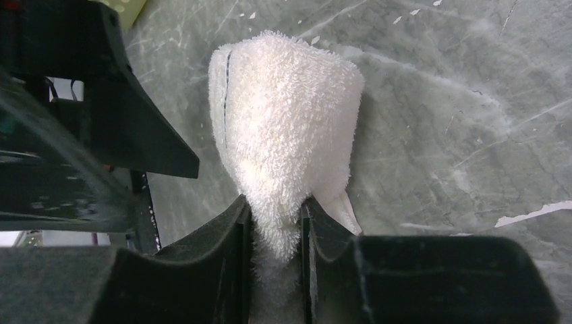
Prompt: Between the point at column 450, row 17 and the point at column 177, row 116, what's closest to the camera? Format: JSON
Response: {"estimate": "point at column 450, row 17"}

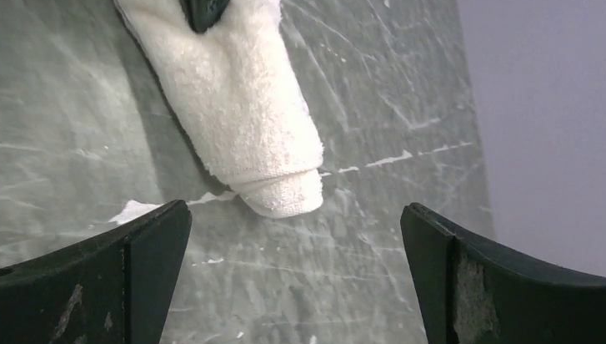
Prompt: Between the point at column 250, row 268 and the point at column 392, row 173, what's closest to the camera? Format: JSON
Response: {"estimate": "point at column 250, row 268"}

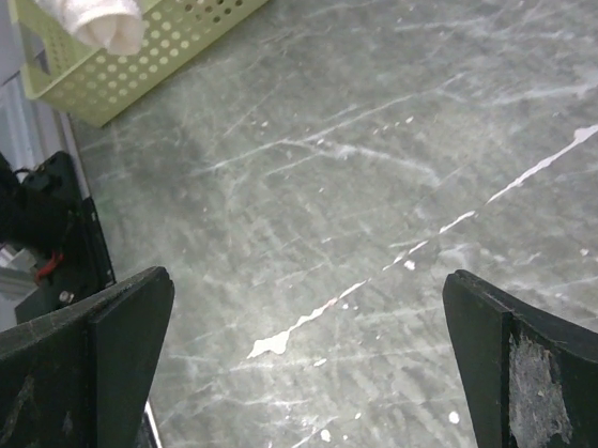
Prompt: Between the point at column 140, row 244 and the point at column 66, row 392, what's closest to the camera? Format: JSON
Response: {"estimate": "point at column 66, row 392"}

